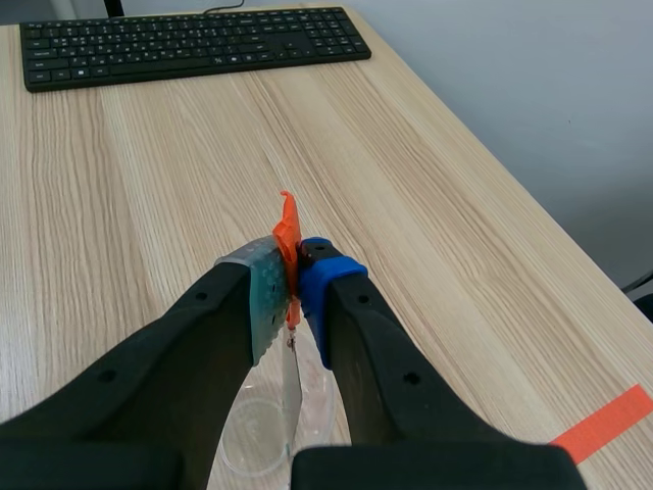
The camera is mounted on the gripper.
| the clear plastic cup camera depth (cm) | 25.6 |
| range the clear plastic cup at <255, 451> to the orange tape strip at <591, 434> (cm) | 24.6 |
